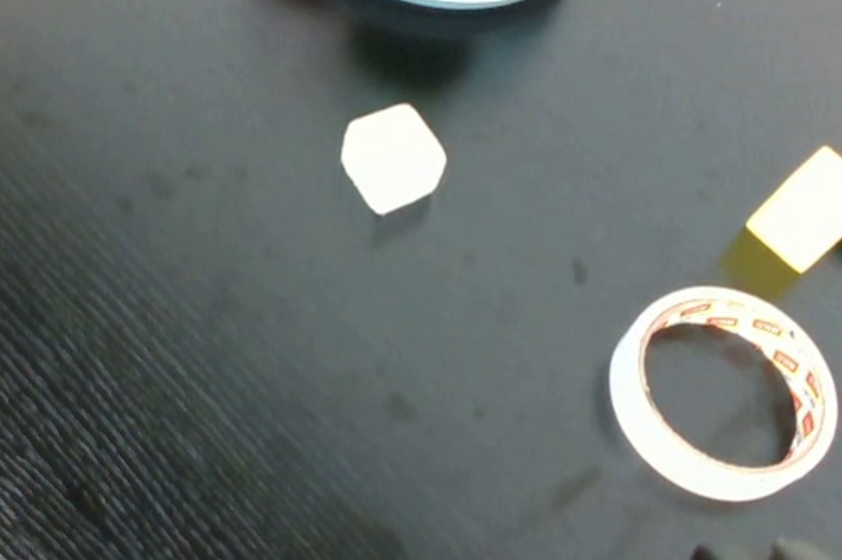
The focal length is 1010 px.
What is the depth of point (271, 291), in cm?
43.2
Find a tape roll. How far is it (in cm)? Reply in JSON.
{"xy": [726, 308], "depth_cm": 45.4}
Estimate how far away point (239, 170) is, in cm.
45.7
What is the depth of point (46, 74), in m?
0.462
